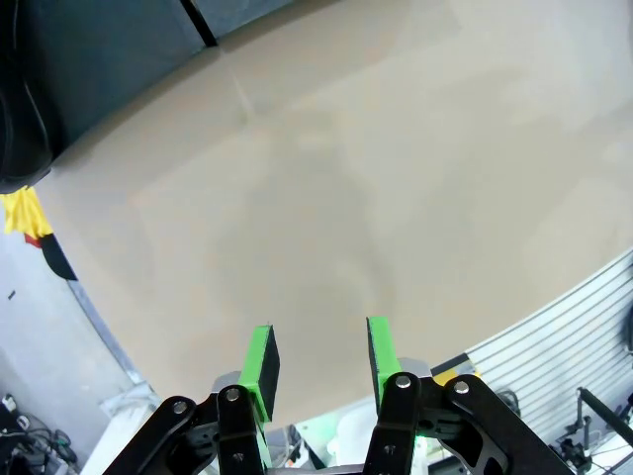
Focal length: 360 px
I'd like the distance from the camera to the surface at (85, 314). (Unit: cm)
=> 136.2 centimetres
I need to know which of the surface at (628, 273) and the surface at (245, 418) is farther from the camera.
=> the surface at (628, 273)
I'm wondering how far the surface at (85, 314) is from the surface at (473, 140). (Unit: cm)
=> 164.1 centimetres
